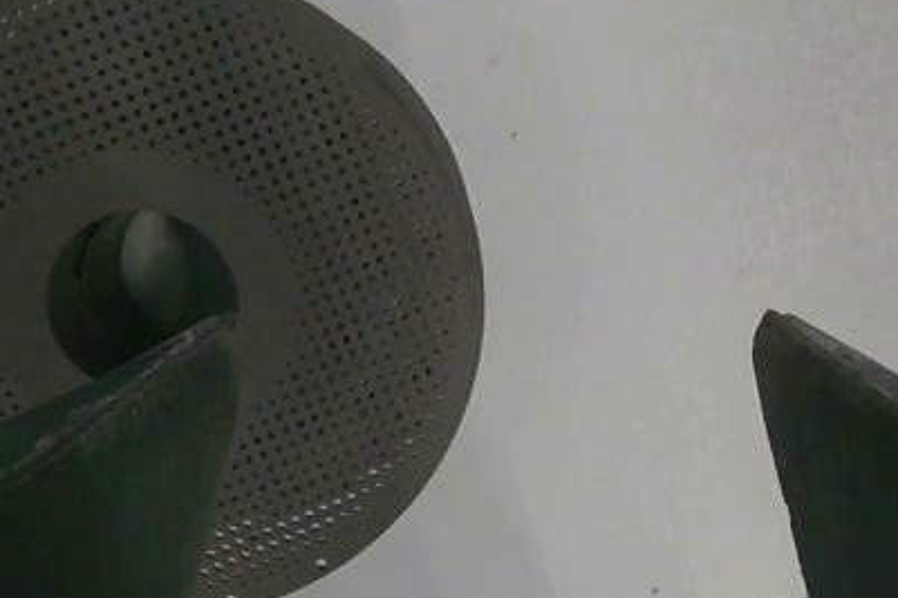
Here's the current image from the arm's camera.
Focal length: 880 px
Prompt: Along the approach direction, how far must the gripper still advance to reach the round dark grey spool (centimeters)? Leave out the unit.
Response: 9.6

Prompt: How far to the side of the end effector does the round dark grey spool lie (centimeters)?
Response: 11.8 left

